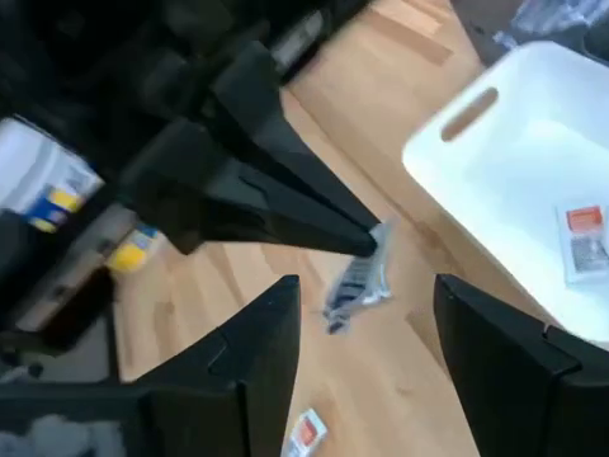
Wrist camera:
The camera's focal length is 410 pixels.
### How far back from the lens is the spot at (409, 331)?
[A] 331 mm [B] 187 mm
A

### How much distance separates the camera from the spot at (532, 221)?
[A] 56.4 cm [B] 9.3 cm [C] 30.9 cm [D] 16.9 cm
C

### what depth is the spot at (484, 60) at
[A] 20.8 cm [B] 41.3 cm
B

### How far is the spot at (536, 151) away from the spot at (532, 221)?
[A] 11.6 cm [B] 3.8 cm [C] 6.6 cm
C

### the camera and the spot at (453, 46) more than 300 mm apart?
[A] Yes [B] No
A

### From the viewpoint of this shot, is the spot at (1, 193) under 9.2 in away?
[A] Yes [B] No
B

